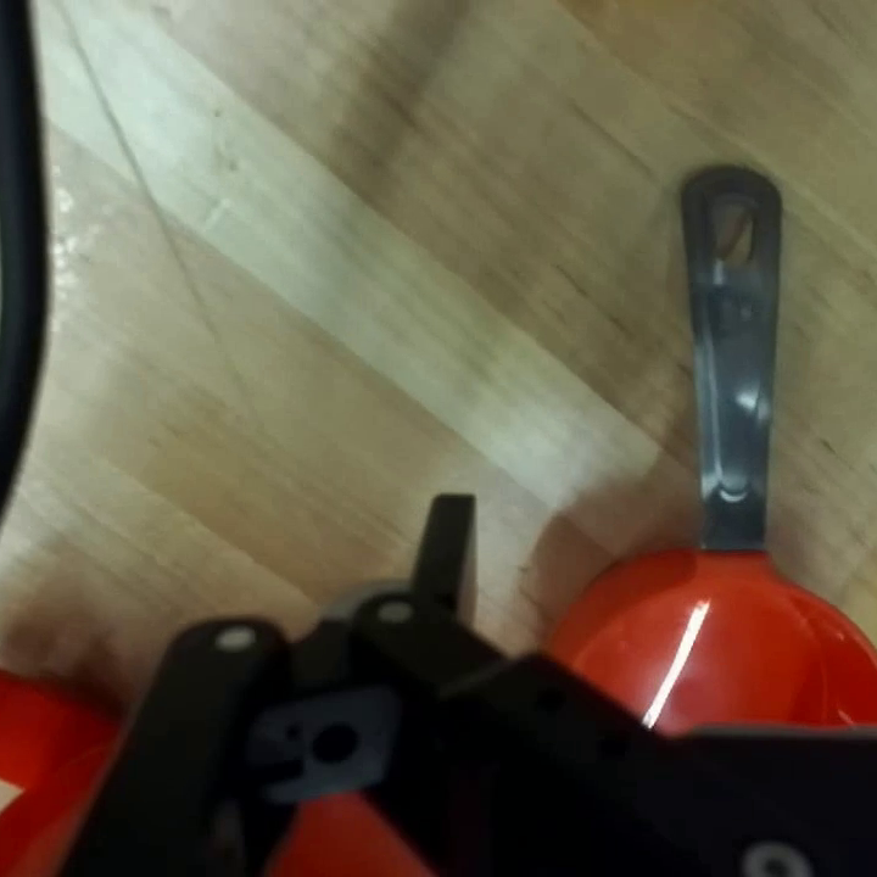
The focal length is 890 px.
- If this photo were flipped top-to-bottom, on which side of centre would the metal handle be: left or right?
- Right
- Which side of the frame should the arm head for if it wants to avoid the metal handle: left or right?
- Left
